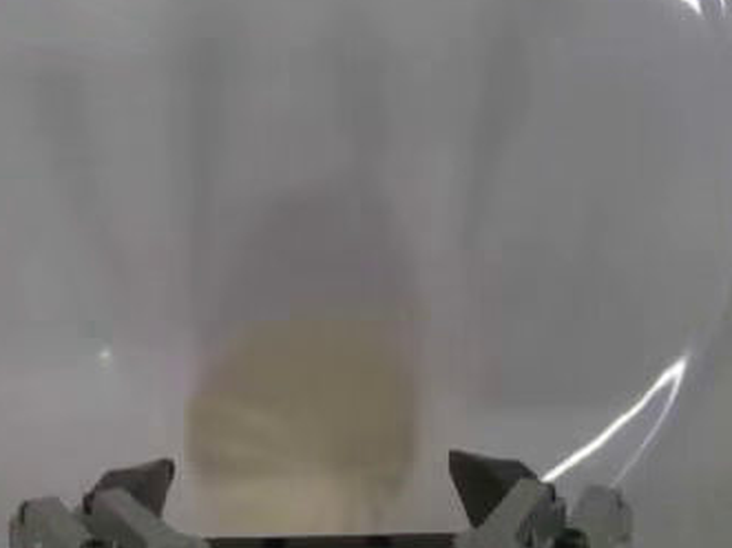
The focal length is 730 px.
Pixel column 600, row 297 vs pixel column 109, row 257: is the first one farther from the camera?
yes
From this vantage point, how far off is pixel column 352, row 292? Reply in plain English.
I'd say 26.5 centimetres.
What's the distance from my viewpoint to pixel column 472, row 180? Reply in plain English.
Maybe 27.2 centimetres.
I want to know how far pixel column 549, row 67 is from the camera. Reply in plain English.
It's about 27.3 centimetres away.
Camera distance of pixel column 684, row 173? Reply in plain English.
Pixel column 684, row 173 sits about 28.0 centimetres away.
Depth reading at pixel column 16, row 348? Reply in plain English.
I'd estimate 23.7 centimetres.
